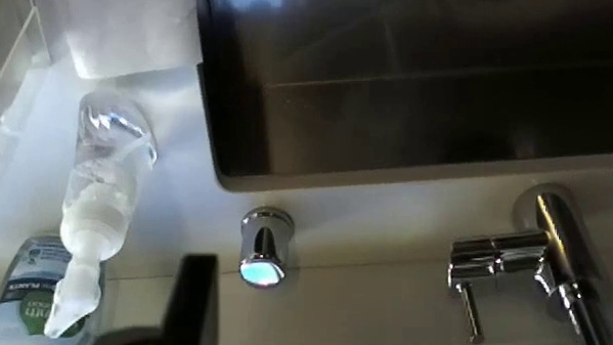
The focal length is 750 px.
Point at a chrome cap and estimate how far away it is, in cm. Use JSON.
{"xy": [266, 234], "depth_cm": 64.3}
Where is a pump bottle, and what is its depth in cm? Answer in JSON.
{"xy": [108, 163], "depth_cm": 53.0}
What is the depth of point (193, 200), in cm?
65.1
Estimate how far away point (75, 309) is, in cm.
46.5
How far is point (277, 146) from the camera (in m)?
0.72
